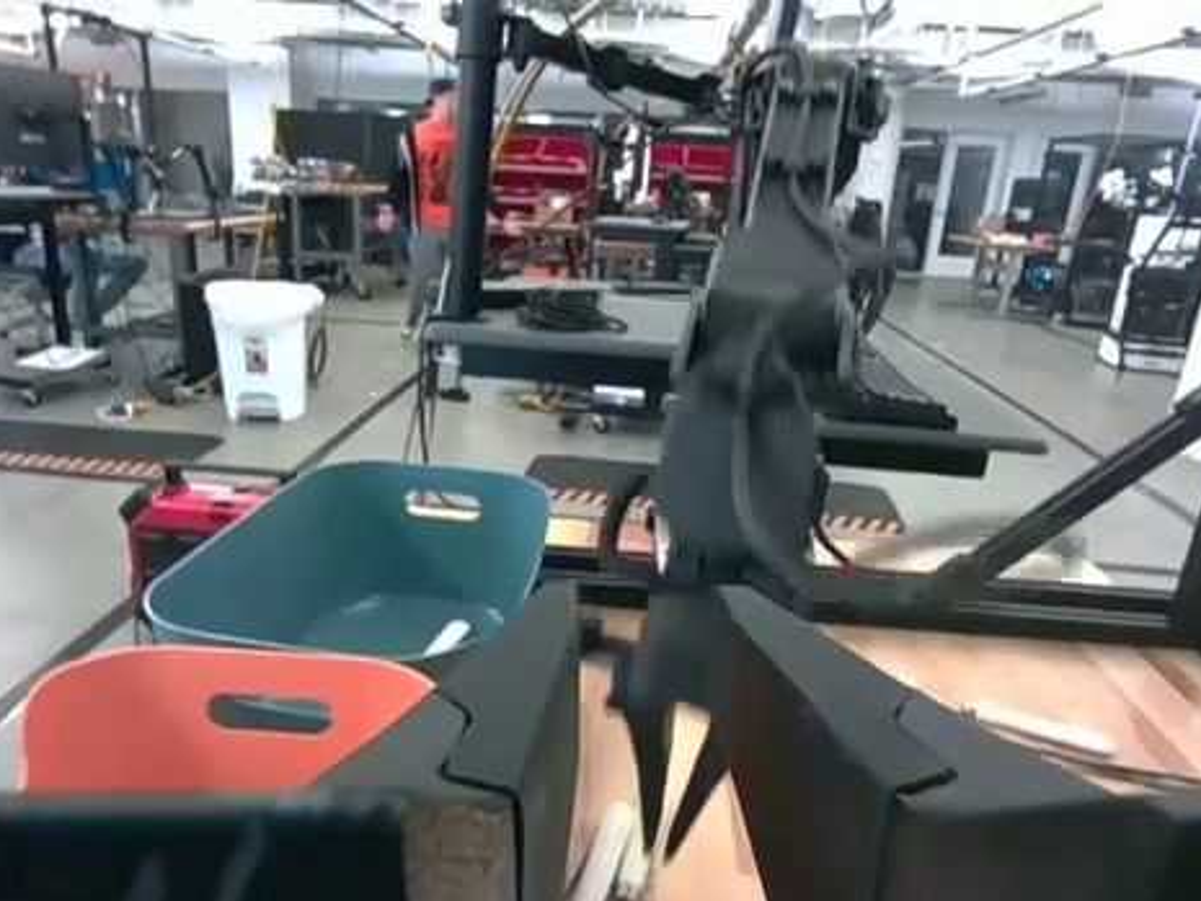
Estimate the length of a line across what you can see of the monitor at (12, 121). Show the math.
True size: about 41.3 cm
Edge pixels: (8, 163), (18, 65)
Apparent size = sqrt((18 - 8)^2 + (163 - 65)^2) = 99 px
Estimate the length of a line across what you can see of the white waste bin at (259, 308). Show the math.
True size: about 61.5 cm
Edge pixels: (264, 282), (264, 416)
Apparent size = 416 - 282 = 134 px
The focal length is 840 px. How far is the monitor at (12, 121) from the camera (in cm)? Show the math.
Depth = focal length * true size / apparent size = 840 * 41.3 / 99 = 350.4 cm
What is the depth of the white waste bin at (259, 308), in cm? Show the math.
Depth = focal length * true size / apparent size = 840 * 61.5 / 134 = 385.5 cm
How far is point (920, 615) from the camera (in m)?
0.681
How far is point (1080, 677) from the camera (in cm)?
62.6
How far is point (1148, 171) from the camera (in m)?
5.207
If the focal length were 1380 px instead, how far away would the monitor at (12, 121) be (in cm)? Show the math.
Depth = focal length * true size / apparent size = 1380 * 41.3 / 99 = 575.7 cm
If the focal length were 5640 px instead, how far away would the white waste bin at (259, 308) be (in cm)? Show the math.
Depth = focal length * true size / apparent size = 5640 * 61.5 / 134 = 2588.5 cm
